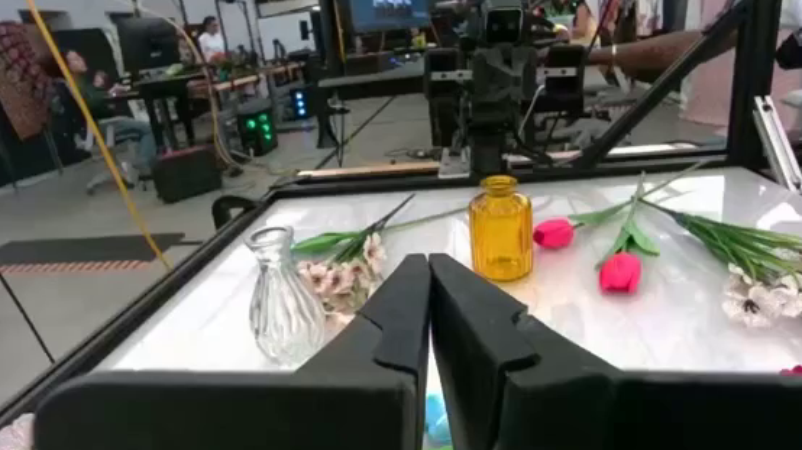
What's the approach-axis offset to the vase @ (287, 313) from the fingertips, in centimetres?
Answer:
20.7 cm
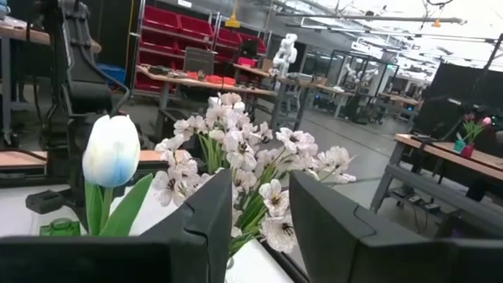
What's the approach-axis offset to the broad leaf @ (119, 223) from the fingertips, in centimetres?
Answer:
3.6 cm
